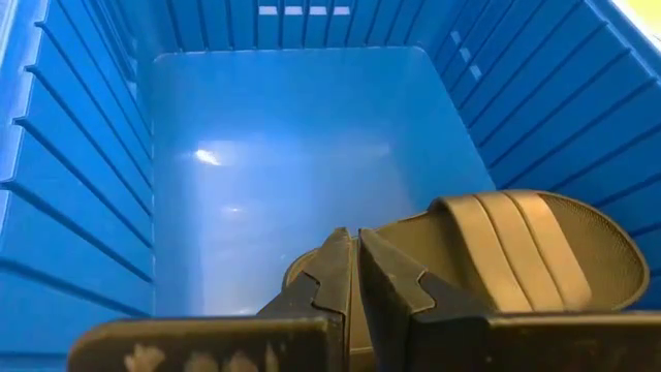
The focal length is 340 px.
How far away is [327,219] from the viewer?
13.95 inches

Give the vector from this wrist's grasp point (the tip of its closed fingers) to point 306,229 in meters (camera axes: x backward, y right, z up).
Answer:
(-0.235, -0.034, -0.028)

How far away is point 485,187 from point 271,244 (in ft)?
0.87

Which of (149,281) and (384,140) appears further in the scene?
(384,140)

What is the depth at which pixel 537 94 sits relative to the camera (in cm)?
34.5

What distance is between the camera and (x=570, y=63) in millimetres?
311

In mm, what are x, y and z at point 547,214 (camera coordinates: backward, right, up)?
(-239, 156, -22)

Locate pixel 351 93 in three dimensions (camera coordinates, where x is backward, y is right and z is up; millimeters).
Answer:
(-446, 29, 119)

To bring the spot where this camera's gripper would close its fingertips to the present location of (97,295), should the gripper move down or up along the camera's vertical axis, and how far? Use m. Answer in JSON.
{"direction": "down", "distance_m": 0.045}

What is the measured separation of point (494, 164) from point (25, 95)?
0.42m

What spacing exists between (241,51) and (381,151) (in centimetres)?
22.9

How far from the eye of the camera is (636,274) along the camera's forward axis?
240 mm

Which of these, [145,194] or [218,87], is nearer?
[145,194]

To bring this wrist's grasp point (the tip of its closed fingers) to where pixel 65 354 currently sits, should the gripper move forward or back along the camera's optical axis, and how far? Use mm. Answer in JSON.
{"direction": "forward", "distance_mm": 44}

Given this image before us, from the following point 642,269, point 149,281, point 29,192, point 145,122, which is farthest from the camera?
point 145,122

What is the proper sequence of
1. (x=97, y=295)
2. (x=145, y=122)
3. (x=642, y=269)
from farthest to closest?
(x=145, y=122) > (x=642, y=269) > (x=97, y=295)

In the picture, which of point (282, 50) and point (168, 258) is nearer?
point (168, 258)

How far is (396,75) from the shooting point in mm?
478

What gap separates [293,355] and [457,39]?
50.0 centimetres

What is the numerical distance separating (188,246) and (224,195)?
61 mm

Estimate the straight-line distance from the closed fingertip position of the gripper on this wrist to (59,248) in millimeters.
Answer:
150

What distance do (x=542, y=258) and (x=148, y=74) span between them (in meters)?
0.42

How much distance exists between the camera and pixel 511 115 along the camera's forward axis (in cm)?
37.9

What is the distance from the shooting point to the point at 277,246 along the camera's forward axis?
0.33 m

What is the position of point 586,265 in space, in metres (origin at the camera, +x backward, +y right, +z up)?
(-0.242, 0.186, -0.059)

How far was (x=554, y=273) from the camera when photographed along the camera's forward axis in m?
0.22

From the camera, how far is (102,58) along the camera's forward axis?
25.1 cm
